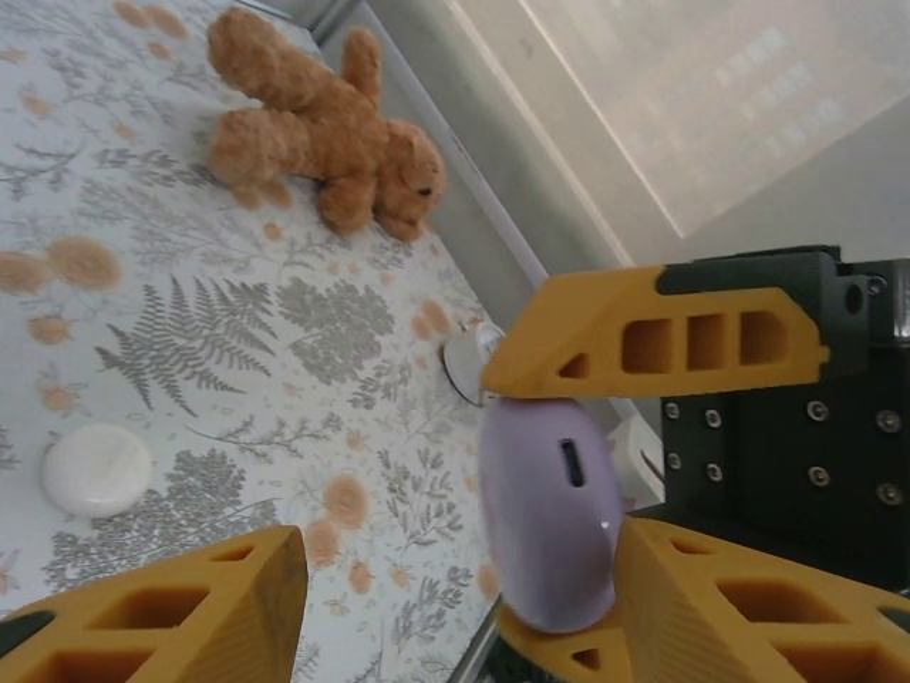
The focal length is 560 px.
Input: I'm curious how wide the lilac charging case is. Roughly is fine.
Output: 3 cm
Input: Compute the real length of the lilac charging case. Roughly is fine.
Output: 4 cm
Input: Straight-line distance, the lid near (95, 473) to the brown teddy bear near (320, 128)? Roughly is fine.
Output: 38 cm
